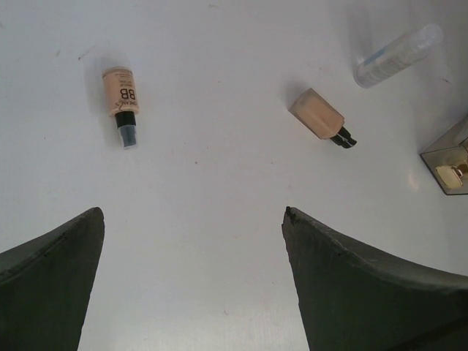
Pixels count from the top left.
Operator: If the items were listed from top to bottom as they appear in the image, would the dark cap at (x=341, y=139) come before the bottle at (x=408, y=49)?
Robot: no
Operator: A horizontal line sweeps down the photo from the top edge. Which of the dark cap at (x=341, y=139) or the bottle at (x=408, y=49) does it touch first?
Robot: the bottle
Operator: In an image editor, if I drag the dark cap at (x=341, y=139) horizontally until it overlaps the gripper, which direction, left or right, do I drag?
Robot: left
